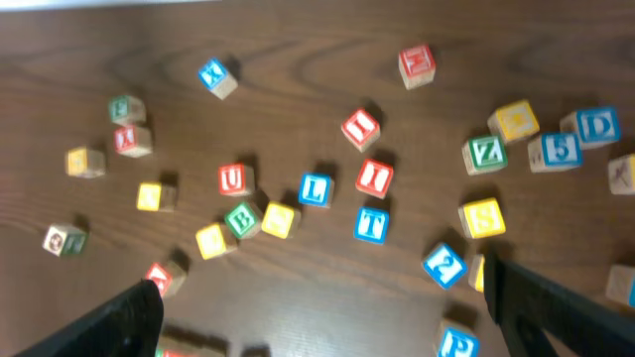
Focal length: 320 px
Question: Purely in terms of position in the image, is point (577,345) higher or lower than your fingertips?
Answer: lower

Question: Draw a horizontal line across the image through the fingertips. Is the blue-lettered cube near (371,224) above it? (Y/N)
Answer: Y

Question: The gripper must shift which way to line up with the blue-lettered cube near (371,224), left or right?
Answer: right

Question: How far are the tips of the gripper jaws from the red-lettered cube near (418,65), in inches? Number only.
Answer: 11.7

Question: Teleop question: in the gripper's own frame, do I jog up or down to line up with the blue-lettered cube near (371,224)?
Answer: down

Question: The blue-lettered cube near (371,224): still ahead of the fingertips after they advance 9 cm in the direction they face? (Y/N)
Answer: Y

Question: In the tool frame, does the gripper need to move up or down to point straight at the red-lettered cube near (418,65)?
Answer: up

